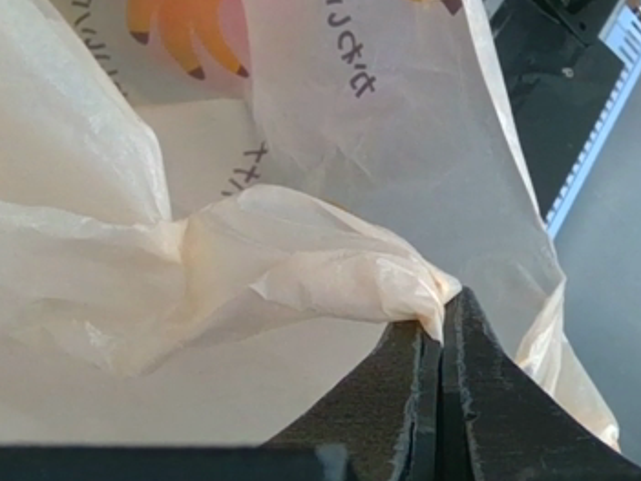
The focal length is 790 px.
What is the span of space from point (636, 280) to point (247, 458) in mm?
532

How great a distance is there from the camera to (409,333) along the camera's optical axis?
11.9 centimetres

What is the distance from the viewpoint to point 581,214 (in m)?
0.506

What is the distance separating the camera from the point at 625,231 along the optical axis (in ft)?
1.713

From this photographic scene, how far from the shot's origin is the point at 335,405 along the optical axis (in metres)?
0.093

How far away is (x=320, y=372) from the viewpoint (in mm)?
176

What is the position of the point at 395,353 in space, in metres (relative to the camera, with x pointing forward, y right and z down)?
(0.110, 0.011, 0.016)

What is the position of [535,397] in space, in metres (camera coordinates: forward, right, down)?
(0.093, 0.026, 0.019)

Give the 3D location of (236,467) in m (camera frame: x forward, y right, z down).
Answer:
(0.036, -0.003, 0.010)

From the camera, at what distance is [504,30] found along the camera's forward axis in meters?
0.508

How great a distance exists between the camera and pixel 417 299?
5.22 inches

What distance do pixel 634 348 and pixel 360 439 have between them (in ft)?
1.557

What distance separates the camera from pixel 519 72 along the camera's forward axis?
50.5 centimetres

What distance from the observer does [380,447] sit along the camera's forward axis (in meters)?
0.079
